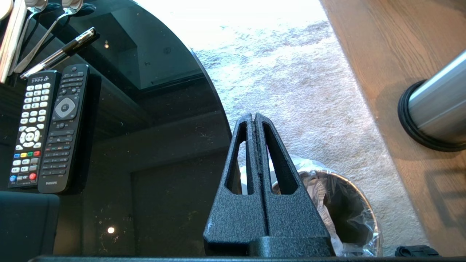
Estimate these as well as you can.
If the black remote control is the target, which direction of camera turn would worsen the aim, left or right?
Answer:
Right.
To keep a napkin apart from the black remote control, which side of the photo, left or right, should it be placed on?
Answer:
Right.
